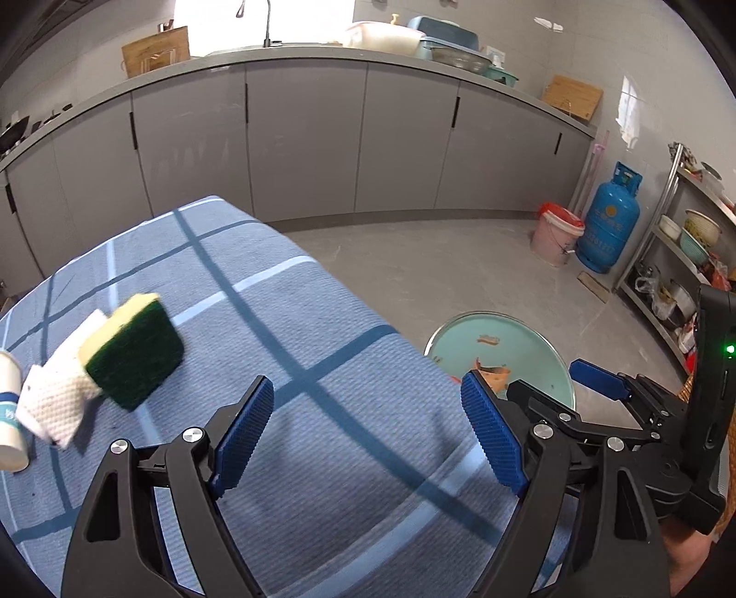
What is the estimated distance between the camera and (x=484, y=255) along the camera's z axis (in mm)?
1214

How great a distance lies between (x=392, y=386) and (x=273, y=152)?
993 millimetres

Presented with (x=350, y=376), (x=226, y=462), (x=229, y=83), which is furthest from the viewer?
(x=229, y=83)

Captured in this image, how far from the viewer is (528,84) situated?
1.356 metres

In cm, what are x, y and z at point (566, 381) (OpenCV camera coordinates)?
(27.6, 10.9, 30.5)

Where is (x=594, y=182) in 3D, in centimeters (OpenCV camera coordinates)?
(153.9, -80.1, 130.4)

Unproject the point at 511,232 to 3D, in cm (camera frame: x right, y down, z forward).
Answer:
(83.8, -39.6, 143.1)

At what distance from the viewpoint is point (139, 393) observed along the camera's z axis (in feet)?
0.434

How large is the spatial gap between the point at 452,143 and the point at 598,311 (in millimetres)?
1055

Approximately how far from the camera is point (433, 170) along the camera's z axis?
1.146m

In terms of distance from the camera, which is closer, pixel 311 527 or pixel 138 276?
pixel 311 527

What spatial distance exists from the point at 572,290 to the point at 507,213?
620 millimetres

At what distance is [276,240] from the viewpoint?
271mm

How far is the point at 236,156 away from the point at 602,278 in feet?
6.391

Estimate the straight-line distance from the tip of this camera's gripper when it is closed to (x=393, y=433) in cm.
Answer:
4.5

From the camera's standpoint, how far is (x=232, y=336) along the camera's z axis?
0.185 meters

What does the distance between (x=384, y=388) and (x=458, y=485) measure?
0.243ft

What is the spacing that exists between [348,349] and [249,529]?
129mm

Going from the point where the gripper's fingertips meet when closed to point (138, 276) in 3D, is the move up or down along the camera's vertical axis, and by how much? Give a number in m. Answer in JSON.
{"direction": "up", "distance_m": 0.061}

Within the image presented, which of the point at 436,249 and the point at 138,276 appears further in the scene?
the point at 436,249

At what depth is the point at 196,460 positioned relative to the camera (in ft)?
0.200

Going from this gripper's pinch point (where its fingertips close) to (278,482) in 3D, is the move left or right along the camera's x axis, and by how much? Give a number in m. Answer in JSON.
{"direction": "left", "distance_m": 0.044}

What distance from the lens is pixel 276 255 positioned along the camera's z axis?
251 millimetres

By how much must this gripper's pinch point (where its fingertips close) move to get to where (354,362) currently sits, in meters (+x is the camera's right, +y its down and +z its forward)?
(-0.006, 0.004, 0.049)

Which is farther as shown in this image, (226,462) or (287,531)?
(287,531)

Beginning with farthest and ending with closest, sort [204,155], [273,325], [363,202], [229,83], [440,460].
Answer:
[363,202] > [204,155] > [229,83] > [273,325] > [440,460]

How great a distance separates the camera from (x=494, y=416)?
0.083m
